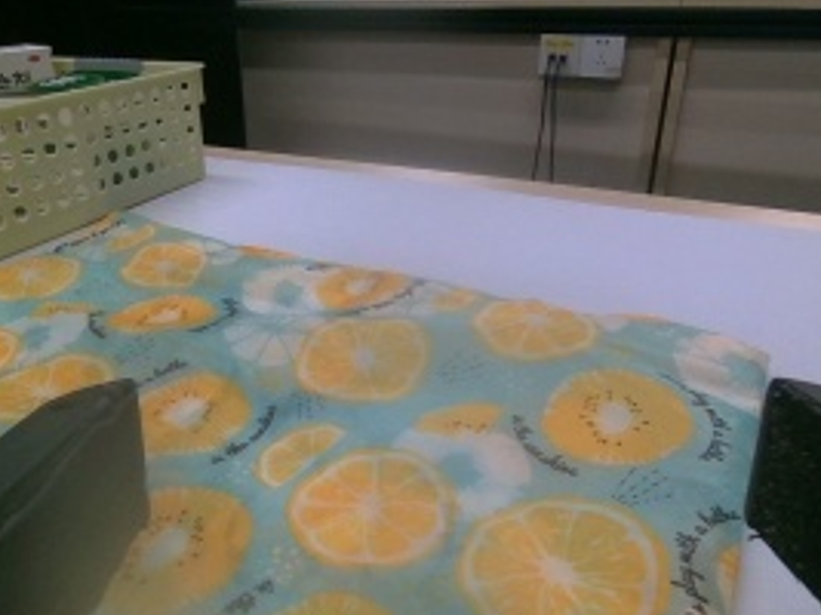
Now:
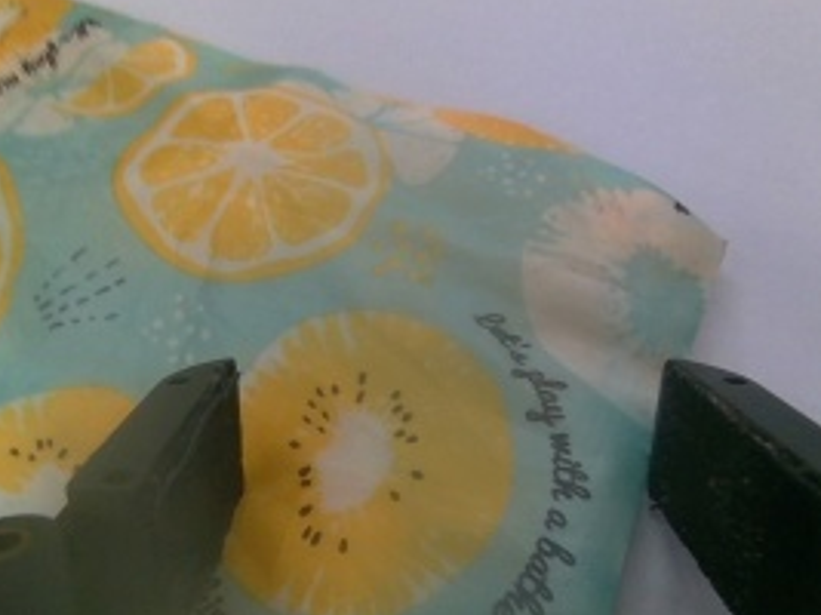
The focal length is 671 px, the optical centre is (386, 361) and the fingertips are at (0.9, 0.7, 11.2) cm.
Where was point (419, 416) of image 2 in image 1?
[640, 403]
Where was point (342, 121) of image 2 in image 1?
[571, 309]
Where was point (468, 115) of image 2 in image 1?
[625, 315]
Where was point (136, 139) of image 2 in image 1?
[473, 315]
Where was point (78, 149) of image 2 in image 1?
[446, 318]
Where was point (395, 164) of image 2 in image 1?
[600, 325]
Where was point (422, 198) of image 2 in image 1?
[618, 335]
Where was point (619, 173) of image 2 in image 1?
[708, 331]
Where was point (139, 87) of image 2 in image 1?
[463, 300]
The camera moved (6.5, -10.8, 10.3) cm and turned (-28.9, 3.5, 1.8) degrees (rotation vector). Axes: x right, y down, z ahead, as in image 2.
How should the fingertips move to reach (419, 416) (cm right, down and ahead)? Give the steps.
In image 1: (640, 403)
Lens distortion: small
Without the rotation = (640, 403) rotated by (28.9, -3.5, -1.8) degrees = (613, 38)
Shift in y = 38 - 416 = -378 px
Pixels from centre = 38 - 361 = -323 px
Depth = (focal length · move down - pixels from centre · move ahead) / shift = (671 · (-10.8) - (-323) · 10.3) / (-378) = (-7246.8 - (-3326.9)) / (-378) = -3919.9 / (-378) = 10.4 cm
Right of the camera = (x - centre x) · depth / focal length = (419 - 386) · 10.4 / 671 = 0.5 cm
Down from the camera = (y - centre y) · depth / focal length = (416 - 361) · 10.4 / 671 = 0.9 cm
Offset = (right, down, depth) - fingertips = (0.5, 0.9, 10.4) - (0.9, 0.7, 11.2) = (-0.4, 0.2, -0.8) cm
Would the fingertips close on that exact spot? yes
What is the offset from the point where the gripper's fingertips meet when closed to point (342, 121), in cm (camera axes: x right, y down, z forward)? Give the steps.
In image 1: (571, 309)
Lens distortion: small
Without the rotation = (571, 309) rotated by (28.9, -3.5, -1.8) degrees = (550, -83)
Shift in x = 550 - 342 = 208 px
Pixels from centre = 550 - 386 = 164 px
Depth = (focal length · move right - pixels from centre · move ahead) / shift = (671 · 6.5 - 164 · 10.3) / 208 = (4361.5 - 1689.2) / 208 = 2672.3 / 208 = 12.8 cm
Right of the camera = (x - centre x) · depth / focal length = (342 - 386) · 12.8 / 671 = -0.8 cm
Down from the camera = (y - centre y) · depth / focal length = (121 - 361) · 12.8 / 671 = -4.6 cm
Offset = (right, down, depth) - fingertips = (-0.8, -4.6, 12.8) - (0.9, 0.7, 11.2) = (-1.7, -5.3, 1.6) cm
Would the fingertips close on that exact spot? no
